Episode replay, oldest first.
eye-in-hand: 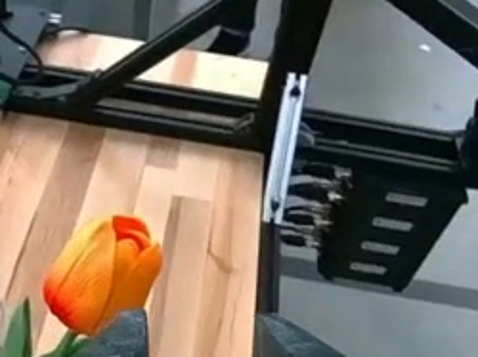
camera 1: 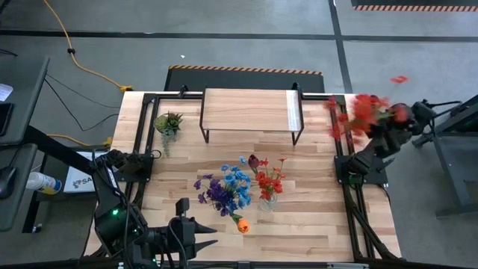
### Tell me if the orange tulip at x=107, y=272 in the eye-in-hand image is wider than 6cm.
no

